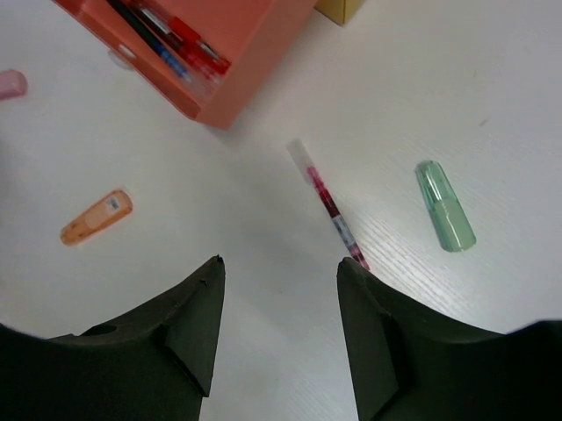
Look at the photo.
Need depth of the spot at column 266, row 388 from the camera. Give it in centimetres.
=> 33.6 centimetres
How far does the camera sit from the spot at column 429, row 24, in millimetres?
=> 320 millimetres
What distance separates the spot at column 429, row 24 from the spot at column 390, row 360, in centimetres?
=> 34.0 centimetres
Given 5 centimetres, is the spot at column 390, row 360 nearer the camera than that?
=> no
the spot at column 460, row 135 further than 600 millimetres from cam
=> no
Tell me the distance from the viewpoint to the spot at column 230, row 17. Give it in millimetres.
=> 276 millimetres
